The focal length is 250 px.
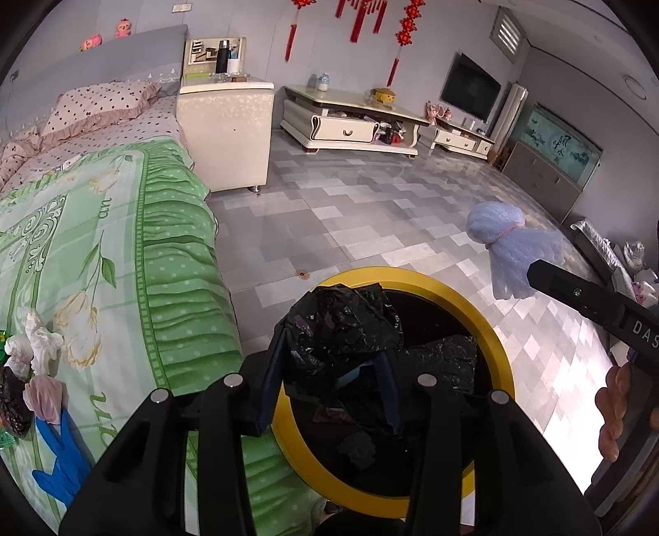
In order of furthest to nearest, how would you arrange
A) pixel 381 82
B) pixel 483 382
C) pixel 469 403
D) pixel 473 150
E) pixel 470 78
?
1. pixel 473 150
2. pixel 470 78
3. pixel 381 82
4. pixel 483 382
5. pixel 469 403

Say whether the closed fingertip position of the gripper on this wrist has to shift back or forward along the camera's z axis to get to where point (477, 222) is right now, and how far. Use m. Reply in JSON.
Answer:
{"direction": "forward", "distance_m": 0.019}

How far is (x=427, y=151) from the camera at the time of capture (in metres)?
2.871

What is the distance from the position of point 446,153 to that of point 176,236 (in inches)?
150.06

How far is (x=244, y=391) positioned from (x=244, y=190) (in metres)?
1.402

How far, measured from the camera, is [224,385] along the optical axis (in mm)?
71

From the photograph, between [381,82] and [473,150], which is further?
[473,150]

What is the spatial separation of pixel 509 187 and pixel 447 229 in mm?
2798

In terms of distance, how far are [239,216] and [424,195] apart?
4.480 ft

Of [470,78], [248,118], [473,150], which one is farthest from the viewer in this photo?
[473,150]

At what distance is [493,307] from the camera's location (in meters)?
1.114

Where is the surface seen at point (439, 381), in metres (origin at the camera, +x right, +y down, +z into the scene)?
(0.036, 0.038, 0.073)

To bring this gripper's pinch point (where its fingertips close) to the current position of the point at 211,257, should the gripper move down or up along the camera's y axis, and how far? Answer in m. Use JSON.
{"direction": "up", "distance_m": 0.050}

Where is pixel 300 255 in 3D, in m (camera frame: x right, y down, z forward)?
(-0.129, -0.054, 1.059)

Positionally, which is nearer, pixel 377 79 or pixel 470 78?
pixel 377 79

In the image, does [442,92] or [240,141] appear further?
[442,92]

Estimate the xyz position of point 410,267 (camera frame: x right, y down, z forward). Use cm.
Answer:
(37.9, -0.2, 116.7)

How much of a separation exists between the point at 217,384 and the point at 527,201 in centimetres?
444.5

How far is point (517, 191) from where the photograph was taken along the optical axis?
3185 millimetres

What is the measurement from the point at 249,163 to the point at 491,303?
1.441m

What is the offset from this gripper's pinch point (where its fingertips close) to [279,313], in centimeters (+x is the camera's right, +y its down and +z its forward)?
(-17.7, 12.1, 71.4)

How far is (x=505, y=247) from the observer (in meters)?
0.138

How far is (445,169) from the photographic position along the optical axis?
8.278ft

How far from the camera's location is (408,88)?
242.8cm

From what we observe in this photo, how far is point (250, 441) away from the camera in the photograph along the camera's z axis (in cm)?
17.5

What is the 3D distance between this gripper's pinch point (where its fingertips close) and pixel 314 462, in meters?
0.112

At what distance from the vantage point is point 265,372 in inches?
3.16
